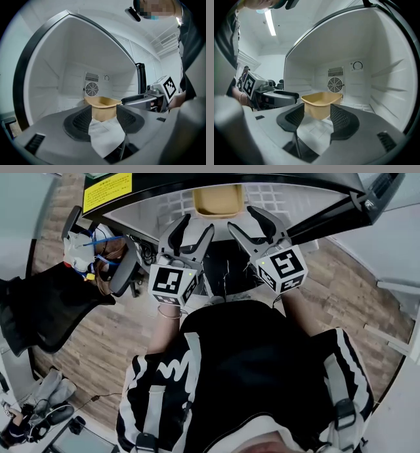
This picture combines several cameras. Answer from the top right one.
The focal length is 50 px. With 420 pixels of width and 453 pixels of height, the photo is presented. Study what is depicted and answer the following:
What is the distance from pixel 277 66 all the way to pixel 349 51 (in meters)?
2.791

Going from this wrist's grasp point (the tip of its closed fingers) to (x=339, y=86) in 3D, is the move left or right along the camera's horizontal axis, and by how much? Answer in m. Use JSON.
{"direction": "right", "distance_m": 0.126}

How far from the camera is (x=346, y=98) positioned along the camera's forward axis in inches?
8.71

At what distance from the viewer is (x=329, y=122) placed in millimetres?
101

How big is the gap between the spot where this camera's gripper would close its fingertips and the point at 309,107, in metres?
0.017

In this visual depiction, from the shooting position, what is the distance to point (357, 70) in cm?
18.9

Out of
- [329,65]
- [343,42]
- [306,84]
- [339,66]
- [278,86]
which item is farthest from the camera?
[278,86]

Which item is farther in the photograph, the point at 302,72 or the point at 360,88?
the point at 302,72

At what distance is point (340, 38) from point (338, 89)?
22.3 cm

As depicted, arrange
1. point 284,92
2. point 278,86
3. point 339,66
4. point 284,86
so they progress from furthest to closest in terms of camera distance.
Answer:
1. point 278,86
2. point 339,66
3. point 284,86
4. point 284,92

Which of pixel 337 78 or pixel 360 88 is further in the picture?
pixel 337 78

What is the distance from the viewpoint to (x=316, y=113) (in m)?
0.113

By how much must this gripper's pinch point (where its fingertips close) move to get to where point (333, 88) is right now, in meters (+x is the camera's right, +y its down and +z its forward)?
(0.099, -0.014, 0.156)

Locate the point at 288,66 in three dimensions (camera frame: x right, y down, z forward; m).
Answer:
(-0.159, -0.083, 0.241)

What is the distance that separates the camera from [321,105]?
112 millimetres

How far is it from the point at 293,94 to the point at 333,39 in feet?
0.786

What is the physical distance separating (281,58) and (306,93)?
269.4 cm

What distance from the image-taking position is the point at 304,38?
11.9 cm

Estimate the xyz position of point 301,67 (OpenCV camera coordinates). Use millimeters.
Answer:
(-100, -91, 294)

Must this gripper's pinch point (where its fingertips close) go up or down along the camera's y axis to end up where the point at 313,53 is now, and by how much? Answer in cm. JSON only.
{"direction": "up", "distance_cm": 17.3}

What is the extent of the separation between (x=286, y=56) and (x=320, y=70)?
0.745 feet

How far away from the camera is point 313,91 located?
36.7 centimetres

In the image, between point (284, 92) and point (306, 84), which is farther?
point (306, 84)

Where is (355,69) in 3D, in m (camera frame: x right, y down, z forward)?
(0.186, -0.058, 0.195)

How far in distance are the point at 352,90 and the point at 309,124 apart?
31.7 centimetres

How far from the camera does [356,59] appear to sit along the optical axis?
0.187 meters

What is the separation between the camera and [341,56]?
0.198 meters
